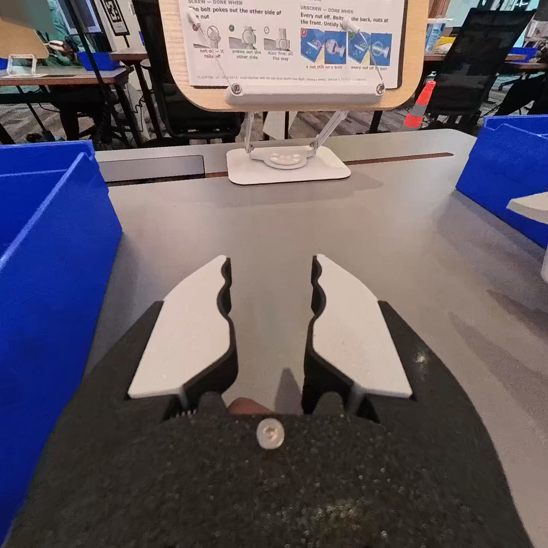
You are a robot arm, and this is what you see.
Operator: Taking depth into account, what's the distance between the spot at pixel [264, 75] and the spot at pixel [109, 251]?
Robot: 287 mm
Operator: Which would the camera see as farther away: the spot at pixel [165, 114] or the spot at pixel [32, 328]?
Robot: The spot at pixel [165, 114]
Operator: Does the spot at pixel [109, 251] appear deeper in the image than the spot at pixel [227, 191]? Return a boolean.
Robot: False
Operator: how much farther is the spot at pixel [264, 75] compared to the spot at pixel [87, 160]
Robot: 75 mm
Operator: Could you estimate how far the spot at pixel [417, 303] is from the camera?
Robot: 228 mm
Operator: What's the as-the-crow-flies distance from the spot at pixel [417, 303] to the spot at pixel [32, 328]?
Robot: 294 mm
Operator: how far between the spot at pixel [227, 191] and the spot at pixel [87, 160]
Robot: 192 mm
